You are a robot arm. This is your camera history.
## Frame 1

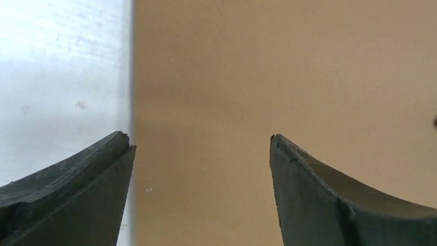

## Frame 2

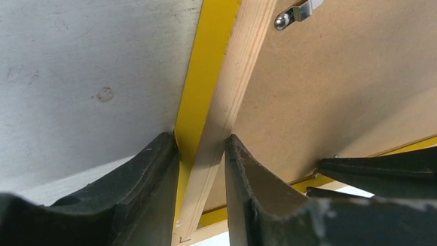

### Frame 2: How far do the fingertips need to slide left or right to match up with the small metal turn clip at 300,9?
In the left-right direction, the small metal turn clip at 300,9 is displaced from the claw by 4 centimetres right.

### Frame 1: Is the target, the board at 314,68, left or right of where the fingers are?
For alignment with the board at 314,68, the direction of travel is right.

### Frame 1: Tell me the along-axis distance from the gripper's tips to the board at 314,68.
In the gripper's forward direction, the gap from the tips to the board at 314,68 measures 12 centimetres.

